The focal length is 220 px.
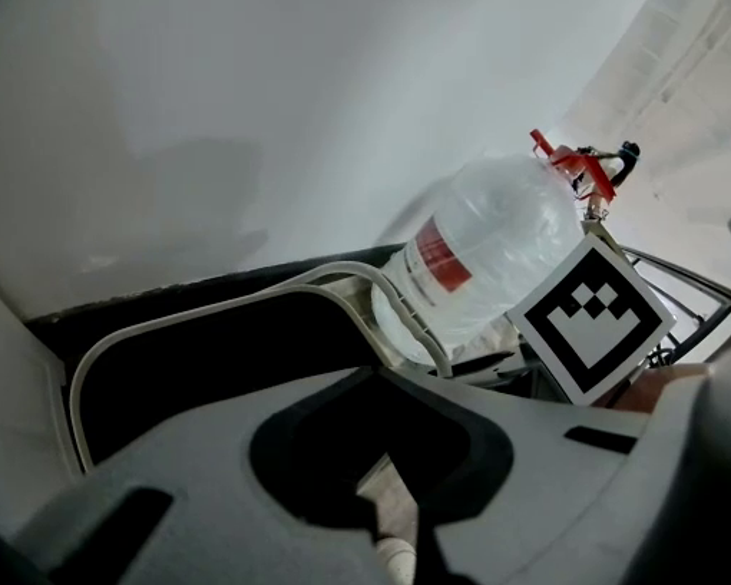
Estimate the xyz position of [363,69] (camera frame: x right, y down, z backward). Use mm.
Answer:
(-3, -206, -140)

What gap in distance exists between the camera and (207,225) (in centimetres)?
19.6

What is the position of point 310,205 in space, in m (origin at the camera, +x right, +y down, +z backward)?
(-0.075, -0.115, -0.270)

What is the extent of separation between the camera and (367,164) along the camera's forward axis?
0.262 metres

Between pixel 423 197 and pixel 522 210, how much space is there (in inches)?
8.66

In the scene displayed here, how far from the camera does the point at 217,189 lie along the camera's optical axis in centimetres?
17.1

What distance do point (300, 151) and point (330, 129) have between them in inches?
1.55

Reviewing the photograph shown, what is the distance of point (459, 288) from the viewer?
0.361 meters

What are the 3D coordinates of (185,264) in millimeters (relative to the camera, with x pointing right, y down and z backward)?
(-216, -27, -217)

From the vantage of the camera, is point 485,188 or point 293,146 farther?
point 485,188

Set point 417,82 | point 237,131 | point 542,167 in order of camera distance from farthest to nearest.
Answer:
point 542,167, point 417,82, point 237,131

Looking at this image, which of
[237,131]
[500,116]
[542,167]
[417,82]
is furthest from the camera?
[500,116]

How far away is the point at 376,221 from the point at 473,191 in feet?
0.625

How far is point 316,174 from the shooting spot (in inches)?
9.01

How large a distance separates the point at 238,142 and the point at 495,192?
1.155 ft

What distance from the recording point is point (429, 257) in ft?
1.259

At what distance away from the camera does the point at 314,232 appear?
0.327m

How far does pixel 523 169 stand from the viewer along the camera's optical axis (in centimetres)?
27.1

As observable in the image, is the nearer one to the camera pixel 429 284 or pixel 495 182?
pixel 495 182

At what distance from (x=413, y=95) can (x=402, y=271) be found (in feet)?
1.039

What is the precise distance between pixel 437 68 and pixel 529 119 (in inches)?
18.29

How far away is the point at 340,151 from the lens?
0.219 metres

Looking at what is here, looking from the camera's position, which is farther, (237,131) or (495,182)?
(495,182)
